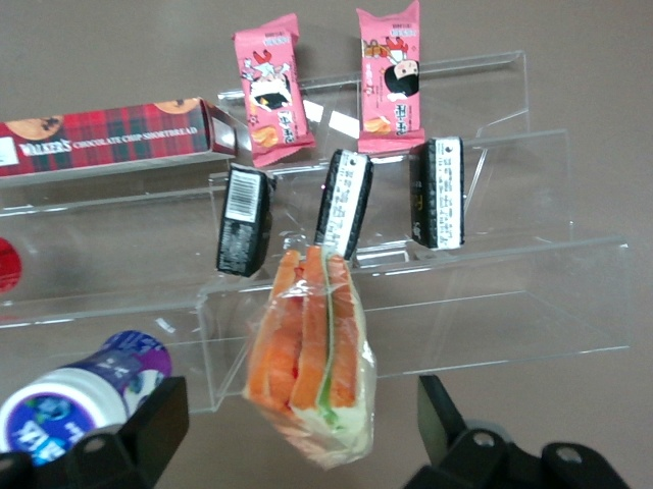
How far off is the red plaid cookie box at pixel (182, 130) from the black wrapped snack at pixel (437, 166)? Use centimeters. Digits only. 18.5
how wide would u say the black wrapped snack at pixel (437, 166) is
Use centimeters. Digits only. 3.6
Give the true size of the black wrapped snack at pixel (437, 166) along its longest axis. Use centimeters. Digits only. 7.4
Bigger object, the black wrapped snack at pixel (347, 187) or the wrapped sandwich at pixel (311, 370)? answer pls wrapped sandwich
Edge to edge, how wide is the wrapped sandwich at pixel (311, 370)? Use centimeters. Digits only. 5.7
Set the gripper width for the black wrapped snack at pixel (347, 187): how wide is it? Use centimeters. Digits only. 2.9
